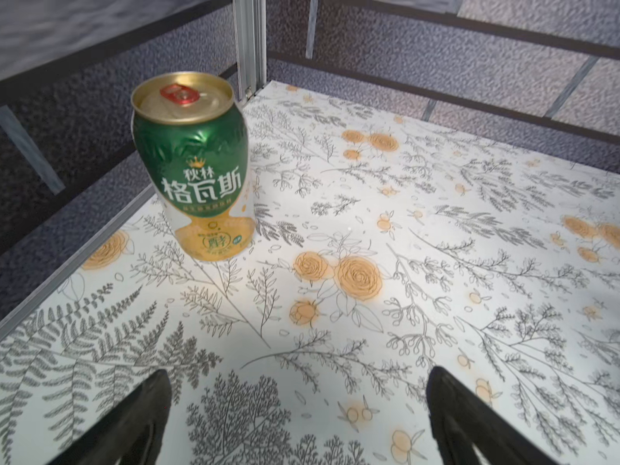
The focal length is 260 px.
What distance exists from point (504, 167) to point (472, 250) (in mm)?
159

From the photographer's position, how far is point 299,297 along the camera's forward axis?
0.668 feet

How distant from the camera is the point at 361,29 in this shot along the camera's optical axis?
0.366m

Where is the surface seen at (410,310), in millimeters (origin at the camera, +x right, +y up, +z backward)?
(78, -57, -209)

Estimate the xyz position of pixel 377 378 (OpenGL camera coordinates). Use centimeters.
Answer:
(4.4, -9.1, -17.7)

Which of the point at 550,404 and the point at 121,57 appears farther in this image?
the point at 121,57

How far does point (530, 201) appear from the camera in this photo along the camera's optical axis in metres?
0.310

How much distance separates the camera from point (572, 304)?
0.234 meters

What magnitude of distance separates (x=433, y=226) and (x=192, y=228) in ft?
0.736

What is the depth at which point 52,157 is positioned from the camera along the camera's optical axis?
0.665 ft

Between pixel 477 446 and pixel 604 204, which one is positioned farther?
pixel 604 204

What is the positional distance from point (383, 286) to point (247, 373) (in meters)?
0.122

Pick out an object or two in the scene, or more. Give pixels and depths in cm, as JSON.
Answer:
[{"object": "green can", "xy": [198, 169], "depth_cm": 13.7}]

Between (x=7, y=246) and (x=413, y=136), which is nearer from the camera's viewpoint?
(x=7, y=246)

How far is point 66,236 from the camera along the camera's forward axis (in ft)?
0.753

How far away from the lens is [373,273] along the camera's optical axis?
0.741 ft

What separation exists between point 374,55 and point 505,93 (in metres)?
0.185

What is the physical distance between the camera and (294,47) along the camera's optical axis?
0.403 metres
